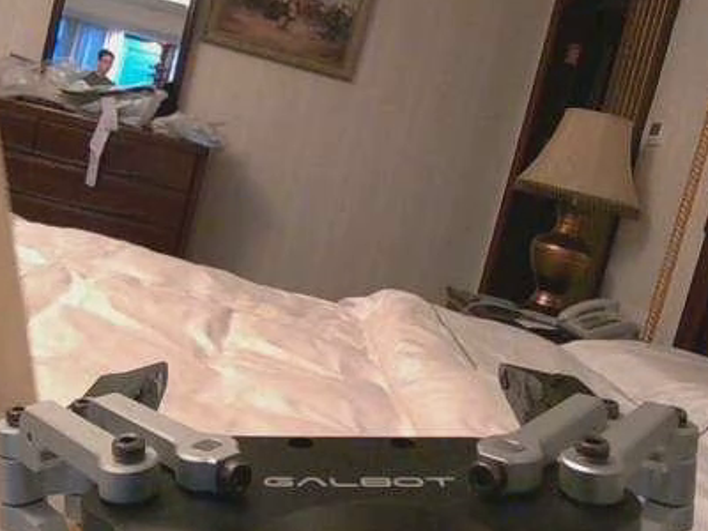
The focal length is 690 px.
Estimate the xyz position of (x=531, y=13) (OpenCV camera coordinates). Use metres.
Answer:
(0.960, -1.370, 3.738)

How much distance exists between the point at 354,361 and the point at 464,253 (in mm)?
2746

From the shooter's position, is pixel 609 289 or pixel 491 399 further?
pixel 609 289

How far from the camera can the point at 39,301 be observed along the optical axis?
3.510ft

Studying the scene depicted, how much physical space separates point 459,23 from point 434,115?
507 mm

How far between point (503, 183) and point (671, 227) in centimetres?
155.8

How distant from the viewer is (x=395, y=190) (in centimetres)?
378.9

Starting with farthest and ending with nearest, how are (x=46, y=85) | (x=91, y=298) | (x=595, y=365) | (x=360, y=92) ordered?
1. (x=360, y=92)
2. (x=46, y=85)
3. (x=595, y=365)
4. (x=91, y=298)

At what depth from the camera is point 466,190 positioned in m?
3.85

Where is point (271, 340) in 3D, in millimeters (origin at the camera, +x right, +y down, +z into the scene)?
(-146, 130, 1218)

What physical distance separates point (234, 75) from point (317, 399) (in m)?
2.91

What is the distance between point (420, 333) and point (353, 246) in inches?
97.22

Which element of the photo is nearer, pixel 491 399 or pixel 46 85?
pixel 491 399

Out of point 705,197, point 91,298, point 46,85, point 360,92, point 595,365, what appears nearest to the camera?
point 91,298

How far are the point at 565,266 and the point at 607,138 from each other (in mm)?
463

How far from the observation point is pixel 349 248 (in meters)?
3.81

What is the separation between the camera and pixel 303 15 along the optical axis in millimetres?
3544

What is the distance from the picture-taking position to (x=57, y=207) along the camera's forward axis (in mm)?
3034

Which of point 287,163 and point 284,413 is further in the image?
point 287,163

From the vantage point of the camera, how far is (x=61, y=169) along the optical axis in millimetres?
3009

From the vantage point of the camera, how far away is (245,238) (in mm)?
3707

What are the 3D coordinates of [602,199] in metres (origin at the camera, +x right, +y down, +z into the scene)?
(0.825, -0.225, 2.365)

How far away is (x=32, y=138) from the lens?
2970mm
